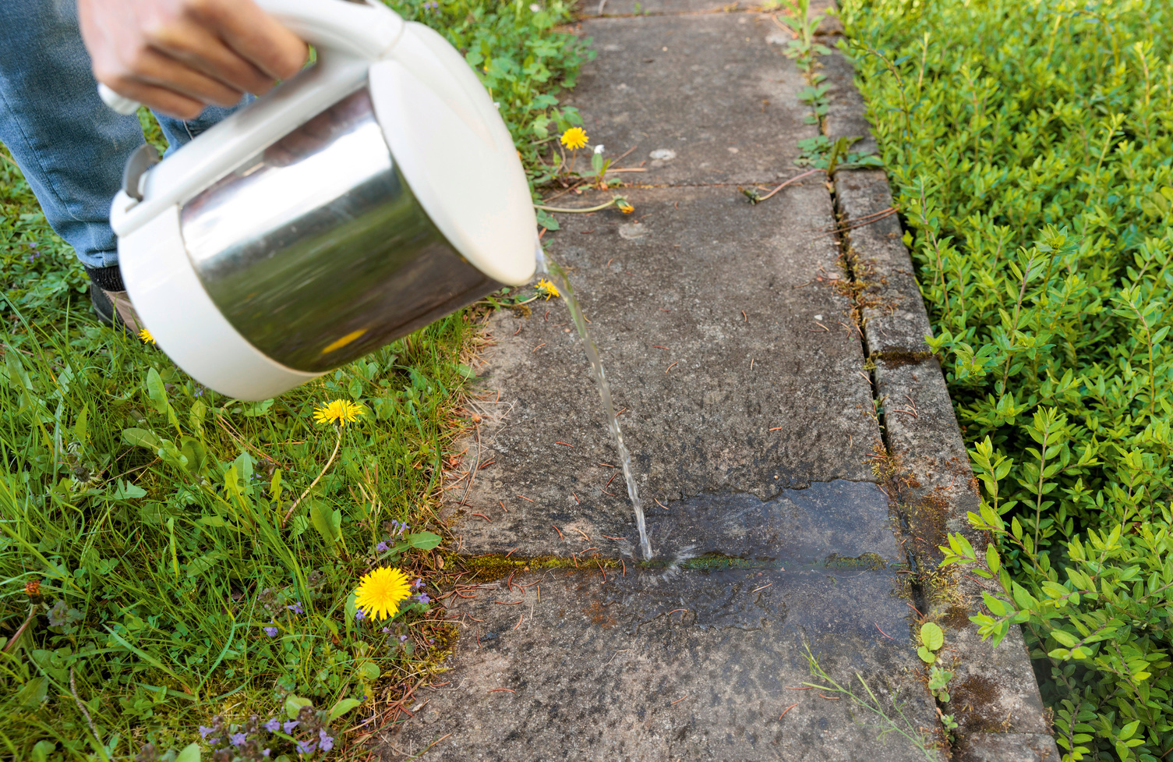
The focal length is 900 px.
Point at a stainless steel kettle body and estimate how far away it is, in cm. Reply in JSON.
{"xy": [325, 244], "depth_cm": 51.3}
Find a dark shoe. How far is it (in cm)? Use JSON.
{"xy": [113, 301], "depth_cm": 92.1}
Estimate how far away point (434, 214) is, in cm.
48.6
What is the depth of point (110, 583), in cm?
71.1
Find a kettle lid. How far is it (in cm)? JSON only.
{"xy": [455, 154], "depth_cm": 49.4}
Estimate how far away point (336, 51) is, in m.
0.499
